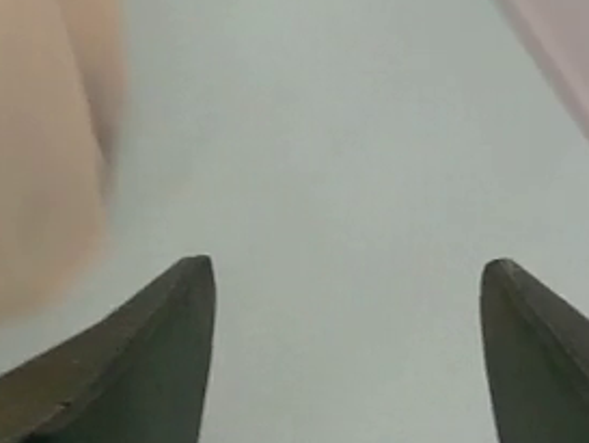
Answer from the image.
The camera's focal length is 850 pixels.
| camera-to-point (141, 387) distance | 10.4 centimetres. |
| closer to viewer point (555, 199) vs point (339, 294) | Point (339, 294). |
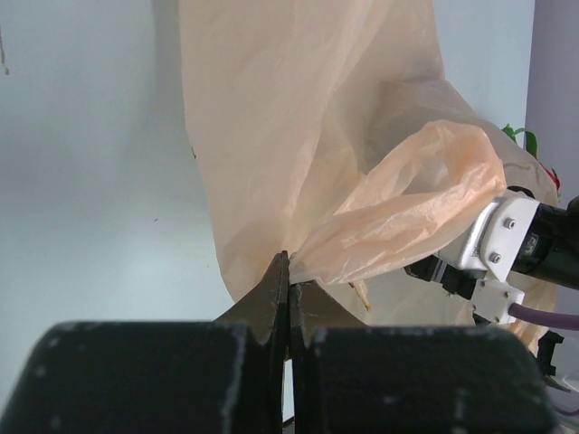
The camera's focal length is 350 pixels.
| camera-to-point (182, 51) distance | 24.5 centimetres. |
| closer to viewer point (188, 33) vs point (342, 274) | Point (342, 274). |
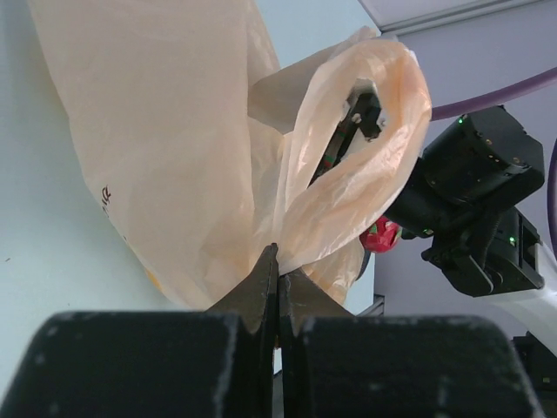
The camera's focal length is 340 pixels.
| camera-to-point (407, 255) distance | 92.4 centimetres. |
| closer to viewer point (449, 54) vs point (446, 150) | Point (446, 150). |
